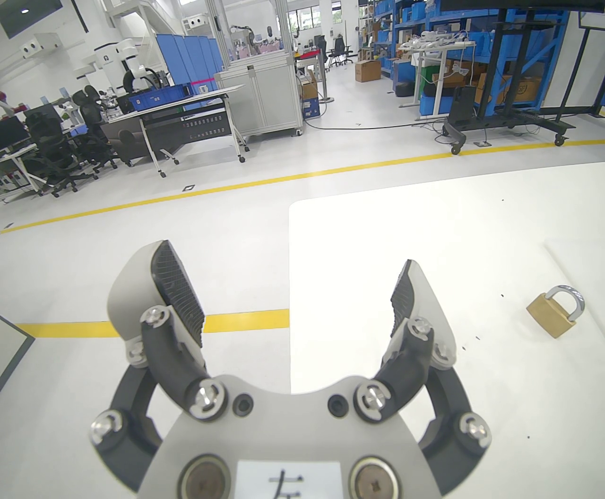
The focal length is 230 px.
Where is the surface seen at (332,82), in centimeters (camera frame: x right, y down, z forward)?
(91.9, -403.9, 533.0)

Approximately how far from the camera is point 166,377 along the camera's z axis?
66 millimetres

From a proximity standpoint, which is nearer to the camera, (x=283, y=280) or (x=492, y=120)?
(x=283, y=280)

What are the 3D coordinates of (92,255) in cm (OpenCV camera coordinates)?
(-173.8, 5.5, 186.8)

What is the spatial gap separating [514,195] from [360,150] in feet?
7.338

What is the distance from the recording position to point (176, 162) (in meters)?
3.079

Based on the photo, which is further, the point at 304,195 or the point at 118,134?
the point at 118,134

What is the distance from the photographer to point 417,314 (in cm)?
9.0

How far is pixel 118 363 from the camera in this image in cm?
112.5

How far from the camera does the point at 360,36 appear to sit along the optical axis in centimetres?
568.7

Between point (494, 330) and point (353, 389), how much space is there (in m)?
0.303

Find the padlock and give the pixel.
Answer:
(555, 310)

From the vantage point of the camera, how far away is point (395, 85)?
402.1 cm

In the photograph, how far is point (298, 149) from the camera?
2.752m

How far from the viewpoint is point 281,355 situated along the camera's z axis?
3.327ft

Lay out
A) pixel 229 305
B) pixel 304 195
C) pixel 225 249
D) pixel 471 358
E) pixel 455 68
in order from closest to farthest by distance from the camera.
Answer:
pixel 471 358 → pixel 229 305 → pixel 225 249 → pixel 304 195 → pixel 455 68

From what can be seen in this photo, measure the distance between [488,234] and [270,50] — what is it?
3.566 metres

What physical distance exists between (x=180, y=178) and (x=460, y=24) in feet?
12.675
